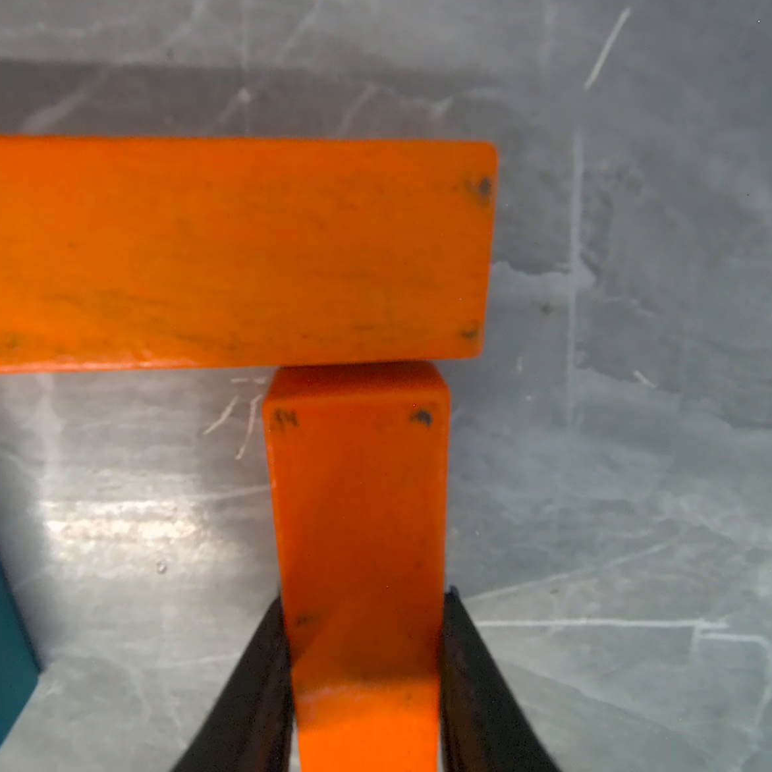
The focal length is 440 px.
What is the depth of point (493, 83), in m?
0.071
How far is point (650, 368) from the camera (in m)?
0.089
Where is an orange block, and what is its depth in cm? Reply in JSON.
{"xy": [358, 503], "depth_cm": 7.2}
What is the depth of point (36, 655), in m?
0.094
